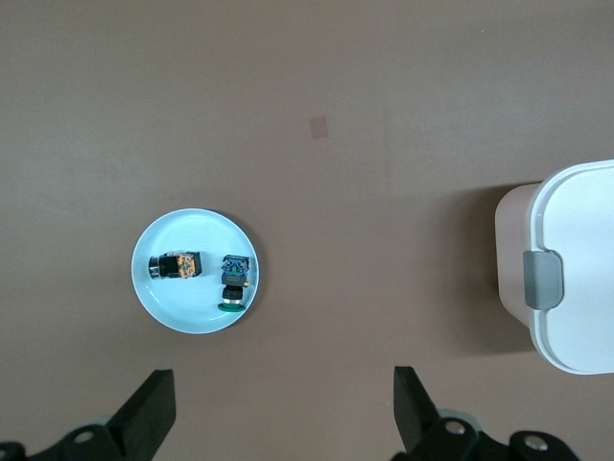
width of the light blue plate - 18.3 cm
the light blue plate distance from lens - 55.2 cm
